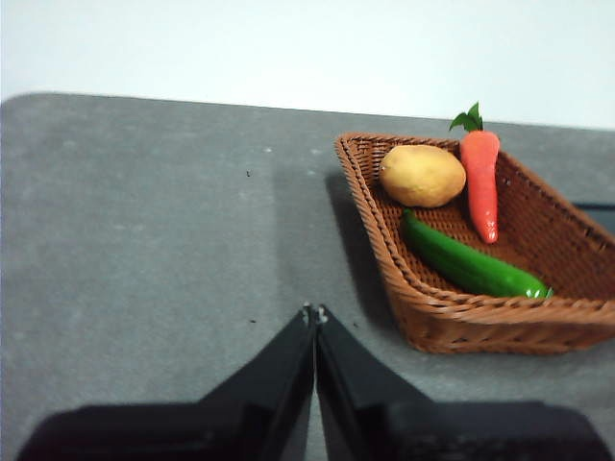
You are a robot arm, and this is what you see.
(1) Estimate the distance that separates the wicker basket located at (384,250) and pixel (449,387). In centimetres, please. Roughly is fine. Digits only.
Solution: 9
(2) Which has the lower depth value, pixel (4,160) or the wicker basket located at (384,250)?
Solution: wicker basket located at (384,250)
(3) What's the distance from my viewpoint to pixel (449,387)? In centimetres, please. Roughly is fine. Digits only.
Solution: 27
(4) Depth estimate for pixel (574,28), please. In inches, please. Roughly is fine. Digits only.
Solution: 29
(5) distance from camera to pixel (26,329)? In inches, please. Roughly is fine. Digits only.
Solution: 11
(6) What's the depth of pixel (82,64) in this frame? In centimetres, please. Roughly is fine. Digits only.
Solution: 66
